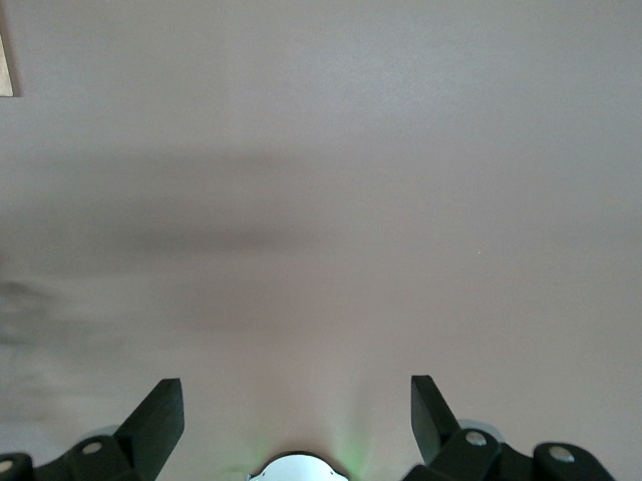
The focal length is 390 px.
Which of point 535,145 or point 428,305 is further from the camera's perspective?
point 428,305

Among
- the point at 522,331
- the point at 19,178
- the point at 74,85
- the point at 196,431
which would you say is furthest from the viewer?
the point at 196,431

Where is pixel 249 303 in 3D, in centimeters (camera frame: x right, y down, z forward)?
(-11.5, 9.5, 60.4)

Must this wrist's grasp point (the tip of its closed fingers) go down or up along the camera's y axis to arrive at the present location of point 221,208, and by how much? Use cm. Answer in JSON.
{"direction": "up", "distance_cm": 10.7}

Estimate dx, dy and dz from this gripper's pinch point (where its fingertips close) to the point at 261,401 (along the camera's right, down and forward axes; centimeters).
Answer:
(-9.6, 21.4, 50.1)

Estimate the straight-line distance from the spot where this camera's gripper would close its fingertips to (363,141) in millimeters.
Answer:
423

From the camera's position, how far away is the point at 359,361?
25.37 inches

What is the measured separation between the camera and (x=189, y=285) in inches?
23.28

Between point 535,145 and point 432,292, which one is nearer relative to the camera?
point 535,145

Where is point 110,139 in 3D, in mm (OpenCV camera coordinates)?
(-287, -138, 520)

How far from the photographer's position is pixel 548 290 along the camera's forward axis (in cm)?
61.3

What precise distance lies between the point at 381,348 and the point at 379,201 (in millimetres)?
246

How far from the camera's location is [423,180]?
55.2 cm

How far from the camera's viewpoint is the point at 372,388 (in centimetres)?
66.3

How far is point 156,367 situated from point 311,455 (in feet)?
1.052

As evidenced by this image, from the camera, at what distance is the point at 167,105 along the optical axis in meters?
0.509

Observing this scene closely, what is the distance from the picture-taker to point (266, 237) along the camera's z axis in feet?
1.874

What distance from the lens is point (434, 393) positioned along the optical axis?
0.131 metres

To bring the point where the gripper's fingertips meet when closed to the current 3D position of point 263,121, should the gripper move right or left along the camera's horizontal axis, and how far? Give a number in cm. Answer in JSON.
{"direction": "left", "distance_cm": 7.0}

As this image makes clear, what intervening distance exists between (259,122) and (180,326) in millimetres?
339

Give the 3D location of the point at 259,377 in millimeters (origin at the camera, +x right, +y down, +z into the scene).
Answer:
(-107, 227, 648)

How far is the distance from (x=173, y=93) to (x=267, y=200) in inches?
7.31

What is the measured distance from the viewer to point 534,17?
489 mm

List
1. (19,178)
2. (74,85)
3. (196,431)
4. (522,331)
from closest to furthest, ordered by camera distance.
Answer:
(74,85), (19,178), (522,331), (196,431)

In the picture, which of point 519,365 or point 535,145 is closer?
point 535,145

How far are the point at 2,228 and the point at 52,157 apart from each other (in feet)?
0.447

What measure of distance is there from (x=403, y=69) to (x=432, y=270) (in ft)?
0.954
